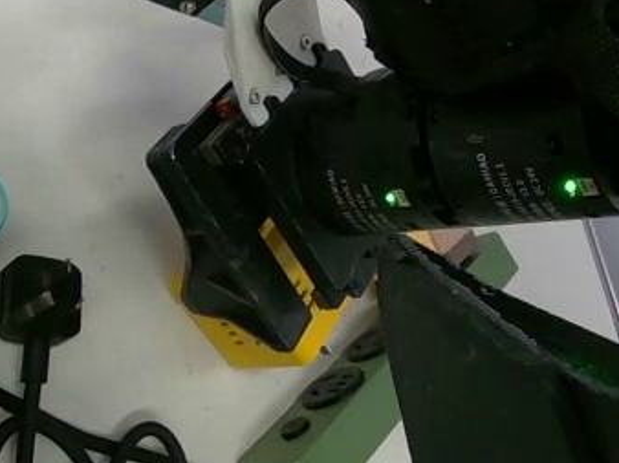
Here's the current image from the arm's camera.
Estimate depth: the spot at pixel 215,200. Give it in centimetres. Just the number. 26.1
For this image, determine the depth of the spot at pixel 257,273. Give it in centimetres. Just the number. 27.9
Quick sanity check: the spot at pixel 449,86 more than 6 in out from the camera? Yes.
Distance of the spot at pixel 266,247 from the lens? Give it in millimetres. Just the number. 282
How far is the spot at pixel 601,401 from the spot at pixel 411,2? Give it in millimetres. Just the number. 134
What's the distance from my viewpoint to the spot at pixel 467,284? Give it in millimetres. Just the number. 118
